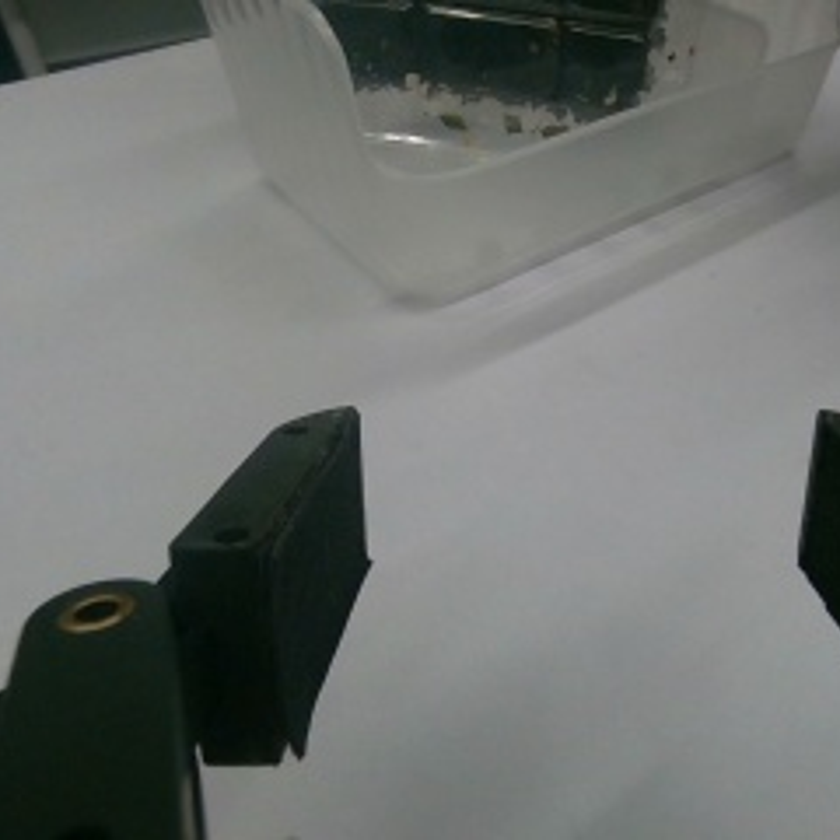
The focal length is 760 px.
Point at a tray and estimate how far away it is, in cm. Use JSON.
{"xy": [470, 194], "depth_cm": 23.0}
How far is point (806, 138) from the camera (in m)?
0.358
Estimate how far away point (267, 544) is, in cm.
7.0
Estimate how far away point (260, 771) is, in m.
0.154
